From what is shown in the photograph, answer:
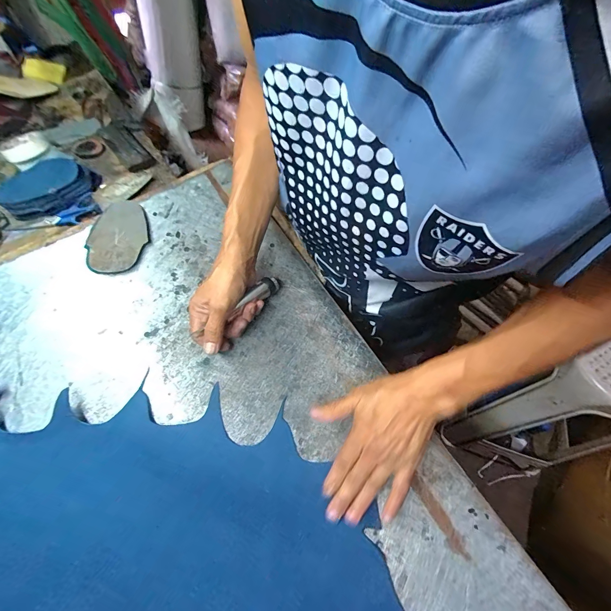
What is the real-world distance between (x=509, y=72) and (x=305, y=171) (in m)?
0.193

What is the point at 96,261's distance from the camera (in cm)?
48.2

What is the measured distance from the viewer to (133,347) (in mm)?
432

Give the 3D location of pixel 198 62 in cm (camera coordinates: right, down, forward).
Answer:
(-61.9, -140.7, 180.5)

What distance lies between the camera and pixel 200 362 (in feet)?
1.391

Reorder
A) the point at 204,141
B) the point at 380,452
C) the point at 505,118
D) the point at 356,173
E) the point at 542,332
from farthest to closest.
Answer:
the point at 204,141, the point at 380,452, the point at 542,332, the point at 356,173, the point at 505,118

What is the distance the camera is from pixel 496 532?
1.112 ft

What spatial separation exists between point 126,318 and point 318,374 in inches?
11.34

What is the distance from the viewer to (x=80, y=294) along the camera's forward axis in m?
0.473

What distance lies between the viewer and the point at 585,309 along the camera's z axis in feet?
0.921

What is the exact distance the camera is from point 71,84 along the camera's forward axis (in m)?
0.801

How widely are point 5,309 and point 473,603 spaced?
2.264 feet

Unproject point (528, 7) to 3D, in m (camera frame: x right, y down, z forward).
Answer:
(0.094, -0.126, 0.132)

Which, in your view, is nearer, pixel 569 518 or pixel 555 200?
pixel 555 200

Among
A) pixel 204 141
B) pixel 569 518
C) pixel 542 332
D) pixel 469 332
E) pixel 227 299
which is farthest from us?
pixel 204 141

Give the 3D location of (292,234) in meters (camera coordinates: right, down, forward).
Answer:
(-0.022, -0.118, 0.519)

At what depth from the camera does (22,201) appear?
1.770ft

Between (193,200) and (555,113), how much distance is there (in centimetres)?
51.2

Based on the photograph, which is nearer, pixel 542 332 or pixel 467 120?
pixel 467 120

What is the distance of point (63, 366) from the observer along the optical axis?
0.422m

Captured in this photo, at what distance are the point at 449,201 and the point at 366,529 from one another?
0.343m

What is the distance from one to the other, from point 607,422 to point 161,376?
4.527 ft

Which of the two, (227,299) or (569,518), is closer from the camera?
(227,299)
